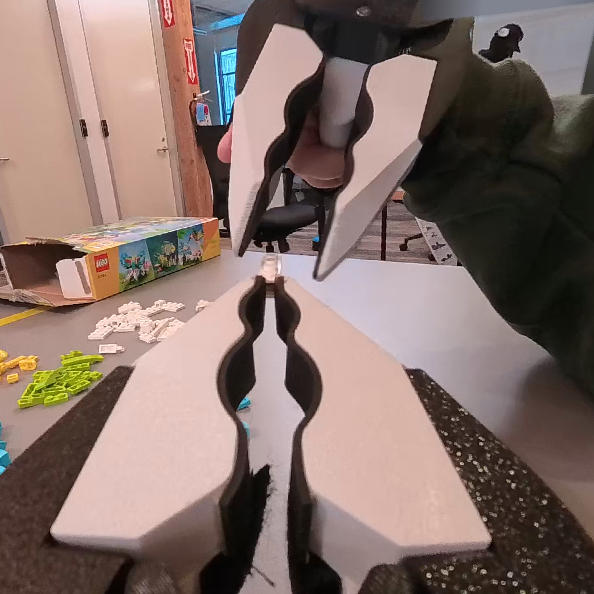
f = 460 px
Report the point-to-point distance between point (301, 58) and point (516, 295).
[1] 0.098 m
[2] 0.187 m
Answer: [2] 0.187 m
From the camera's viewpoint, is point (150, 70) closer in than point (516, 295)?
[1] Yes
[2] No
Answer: [2] No
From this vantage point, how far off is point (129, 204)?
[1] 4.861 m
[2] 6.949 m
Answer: [1] 4.861 m
